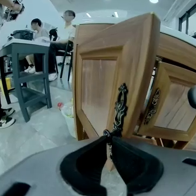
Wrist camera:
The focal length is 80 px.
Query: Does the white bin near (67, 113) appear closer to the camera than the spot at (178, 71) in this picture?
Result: no
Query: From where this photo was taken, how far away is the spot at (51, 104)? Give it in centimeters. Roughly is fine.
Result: 103 cm
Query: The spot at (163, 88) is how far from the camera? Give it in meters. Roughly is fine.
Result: 0.21 m
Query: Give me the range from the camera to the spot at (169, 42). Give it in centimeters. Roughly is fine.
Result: 15 cm
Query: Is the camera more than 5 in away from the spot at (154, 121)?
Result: yes
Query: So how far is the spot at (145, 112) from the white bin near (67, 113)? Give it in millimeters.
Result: 506 mm
